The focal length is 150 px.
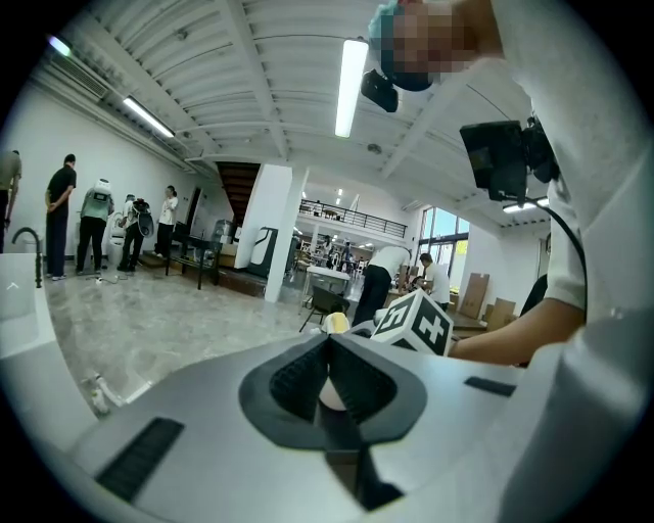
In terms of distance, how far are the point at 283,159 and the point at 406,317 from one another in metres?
3.11

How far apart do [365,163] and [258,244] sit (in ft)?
8.39

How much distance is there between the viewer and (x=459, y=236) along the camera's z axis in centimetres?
368.9

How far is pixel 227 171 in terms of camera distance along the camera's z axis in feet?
9.48

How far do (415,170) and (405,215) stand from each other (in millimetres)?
1938

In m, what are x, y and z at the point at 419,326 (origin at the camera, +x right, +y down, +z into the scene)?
(0.093, 0.068, 0.137)

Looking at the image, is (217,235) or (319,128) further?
(217,235)

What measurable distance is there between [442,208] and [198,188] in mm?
6071

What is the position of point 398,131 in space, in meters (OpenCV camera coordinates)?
(0.901, -1.652, 1.546)

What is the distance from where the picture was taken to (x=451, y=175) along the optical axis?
1915 millimetres

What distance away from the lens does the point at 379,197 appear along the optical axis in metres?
3.97

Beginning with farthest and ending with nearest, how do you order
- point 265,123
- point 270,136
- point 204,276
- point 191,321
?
point 204,276
point 270,136
point 265,123
point 191,321

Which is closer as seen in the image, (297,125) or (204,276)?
(297,125)

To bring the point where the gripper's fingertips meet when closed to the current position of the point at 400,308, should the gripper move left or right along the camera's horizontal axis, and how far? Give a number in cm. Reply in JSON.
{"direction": "right", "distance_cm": 8.4}

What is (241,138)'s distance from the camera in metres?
2.12

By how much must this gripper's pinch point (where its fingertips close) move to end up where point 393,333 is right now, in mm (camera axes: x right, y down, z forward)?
(59, 22, 31)

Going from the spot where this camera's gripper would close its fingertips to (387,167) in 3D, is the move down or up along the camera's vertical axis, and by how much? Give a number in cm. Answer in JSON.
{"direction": "up", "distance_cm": 159.1}

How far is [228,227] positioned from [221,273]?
4.733ft

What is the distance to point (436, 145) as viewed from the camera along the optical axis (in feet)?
5.05

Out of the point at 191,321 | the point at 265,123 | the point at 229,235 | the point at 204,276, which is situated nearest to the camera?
the point at 191,321

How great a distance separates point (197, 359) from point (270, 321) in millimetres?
1068

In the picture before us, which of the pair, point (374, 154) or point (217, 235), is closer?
point (374, 154)

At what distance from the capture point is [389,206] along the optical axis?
4005mm

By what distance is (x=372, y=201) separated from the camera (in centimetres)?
398.3

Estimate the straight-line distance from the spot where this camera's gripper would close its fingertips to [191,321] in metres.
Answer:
2.03

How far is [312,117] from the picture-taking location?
162.1 cm

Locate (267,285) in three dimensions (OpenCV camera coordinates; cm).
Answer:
(-106.0, 45.6, 258.1)
